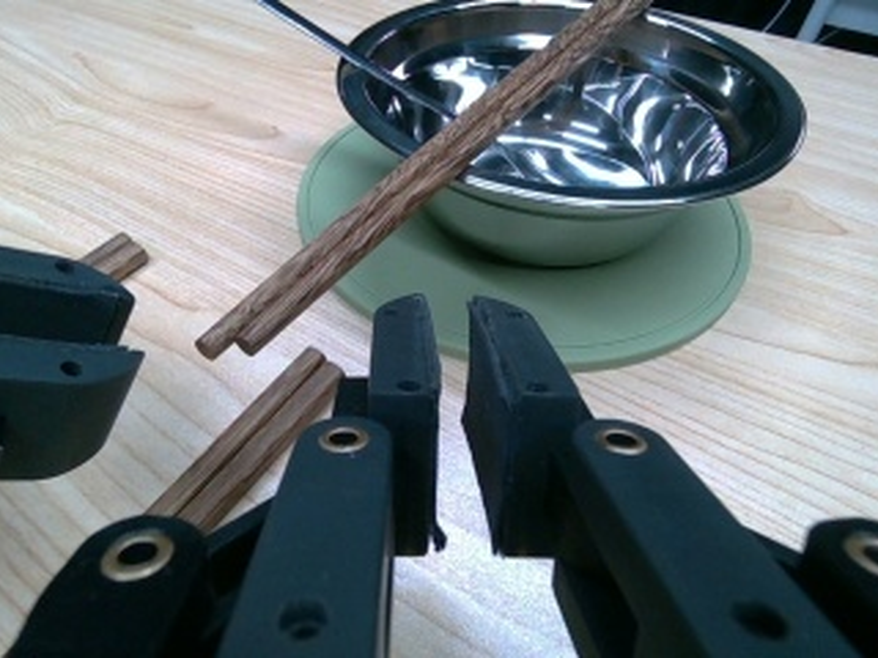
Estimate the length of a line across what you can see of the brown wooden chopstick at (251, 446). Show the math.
Actual size: about 1.4 cm
Opposite edges: (229, 425), (270, 465)
Size in pixels = sqrt((270 - 229)^2 + (465 - 425)^2) = 57 px
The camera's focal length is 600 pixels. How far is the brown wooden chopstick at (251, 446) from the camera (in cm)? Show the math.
Depth = focal length * actual size / size in pixels = 600 * 1.4 / 57 = 14.7 cm
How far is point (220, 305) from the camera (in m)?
0.186
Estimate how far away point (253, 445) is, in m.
0.146
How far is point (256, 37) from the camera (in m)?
0.324
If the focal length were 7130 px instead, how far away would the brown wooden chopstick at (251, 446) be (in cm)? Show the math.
Depth = focal length * actual size / size in pixels = 7130 * 1.4 / 57 = 175.1 cm
